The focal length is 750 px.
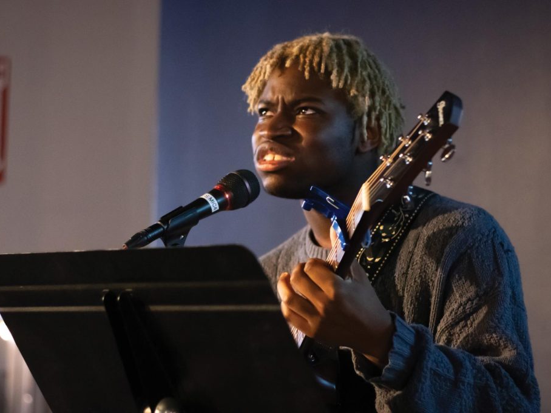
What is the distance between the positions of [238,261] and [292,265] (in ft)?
3.91

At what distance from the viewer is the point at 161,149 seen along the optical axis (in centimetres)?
342

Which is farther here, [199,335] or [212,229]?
[212,229]

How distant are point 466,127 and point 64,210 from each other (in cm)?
213

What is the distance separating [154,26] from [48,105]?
0.74 metres

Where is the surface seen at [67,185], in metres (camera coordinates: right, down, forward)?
(-1.07, -0.11, 3.89)

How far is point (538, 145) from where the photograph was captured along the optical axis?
8.82 feet

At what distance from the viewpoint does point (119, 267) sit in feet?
4.46

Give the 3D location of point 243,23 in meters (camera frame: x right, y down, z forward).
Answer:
(-0.14, -0.78, 3.22)

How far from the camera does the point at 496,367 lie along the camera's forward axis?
5.06 feet

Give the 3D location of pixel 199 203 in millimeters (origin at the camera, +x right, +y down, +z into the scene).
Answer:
(-174, -7, 1728)

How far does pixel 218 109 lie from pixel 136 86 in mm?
652

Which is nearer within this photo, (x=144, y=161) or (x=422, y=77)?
(x=422, y=77)

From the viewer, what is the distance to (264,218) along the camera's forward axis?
3.14m

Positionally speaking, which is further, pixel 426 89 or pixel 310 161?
pixel 426 89

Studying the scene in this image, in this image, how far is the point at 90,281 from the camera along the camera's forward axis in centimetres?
140

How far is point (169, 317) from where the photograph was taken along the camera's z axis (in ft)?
4.48

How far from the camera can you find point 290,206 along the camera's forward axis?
122 inches

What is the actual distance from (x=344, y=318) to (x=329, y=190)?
2.55 feet

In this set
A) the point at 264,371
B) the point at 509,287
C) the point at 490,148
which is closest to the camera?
the point at 264,371

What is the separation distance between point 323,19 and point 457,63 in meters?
0.59

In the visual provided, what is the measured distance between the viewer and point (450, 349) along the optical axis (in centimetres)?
152

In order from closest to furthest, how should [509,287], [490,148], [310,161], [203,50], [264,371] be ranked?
1. [264,371]
2. [509,287]
3. [310,161]
4. [490,148]
5. [203,50]
